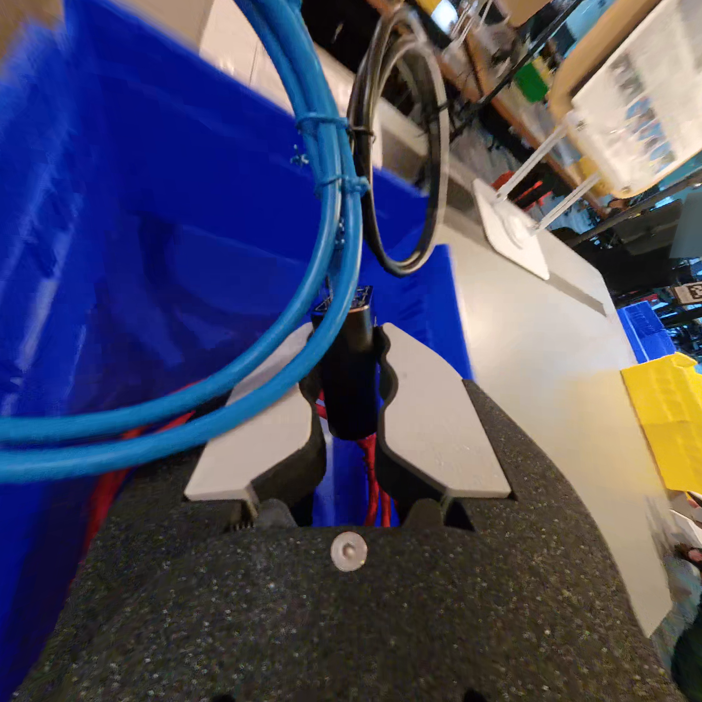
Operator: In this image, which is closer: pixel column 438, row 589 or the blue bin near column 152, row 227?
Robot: Pixel column 438, row 589.
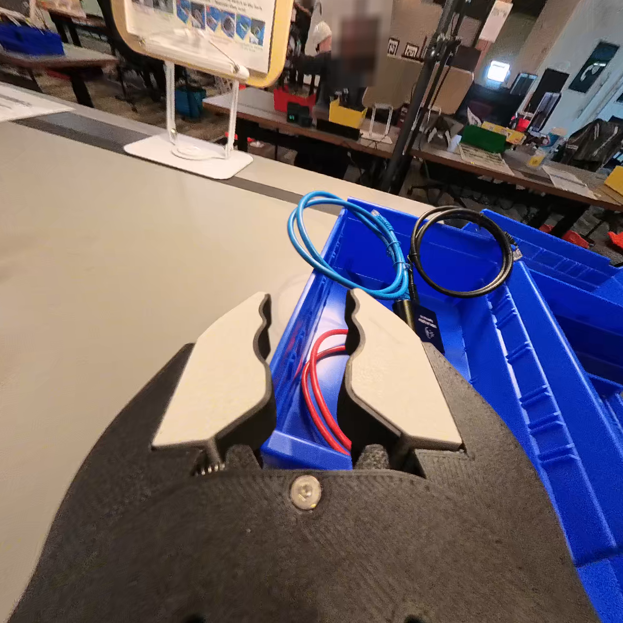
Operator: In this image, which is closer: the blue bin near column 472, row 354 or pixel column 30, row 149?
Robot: The blue bin near column 472, row 354.
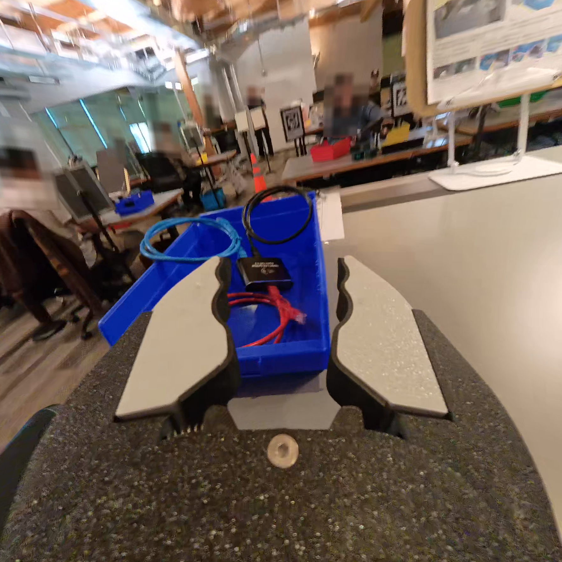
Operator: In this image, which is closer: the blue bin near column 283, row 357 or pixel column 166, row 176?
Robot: The blue bin near column 283, row 357.
